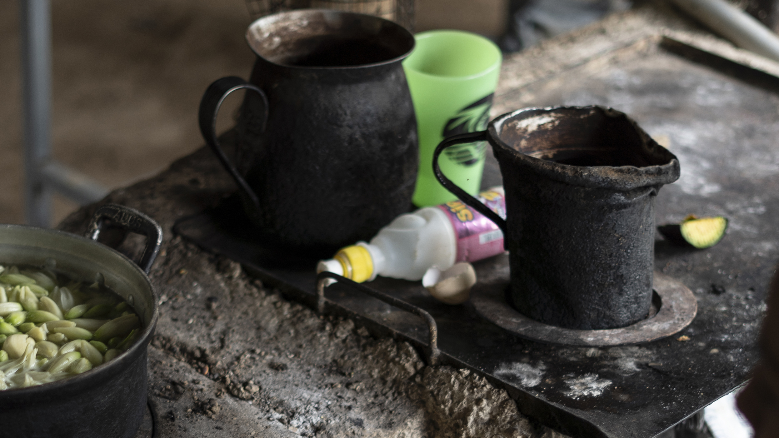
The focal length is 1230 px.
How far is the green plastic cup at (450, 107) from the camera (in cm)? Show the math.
Edge pixels: (439, 29), (450, 200)
Physical size ≈ 31.4 cm
Apparent size = √((450 - 439)² + (200 - 29)²) = 171 px
Distance from the camera = focal length · physical size / apparent size = 1230 · 31.4 / 171 = 225.9 cm
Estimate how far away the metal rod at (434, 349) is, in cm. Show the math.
Edge pixels: (316, 283), (437, 342)
Physical size ≈ 21.4 cm
Apparent size = √((437 - 316)² + (342 - 283)²) = 135 px
Distance from the camera = focal length · physical size / apparent size = 1230 · 21.4 / 135 = 195.0 cm
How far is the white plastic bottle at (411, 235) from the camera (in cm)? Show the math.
Edge pixels: (316, 268), (505, 204)
Physical size ≈ 34.0 cm
Apparent size = √((505 - 316)² + (268 - 204)²) = 200 px
Distance from the camera = focal length · physical size / apparent size = 1230 · 34.0 / 200 = 209.1 cm
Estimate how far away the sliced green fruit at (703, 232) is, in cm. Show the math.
Edge pixels: (679, 226), (727, 226)
Physical size ≈ 8.6 cm
Apparent size = 727 - 679 = 48 px
Distance from the camera = focal length · physical size / apparent size = 1230 · 8.6 / 48 = 220.4 cm
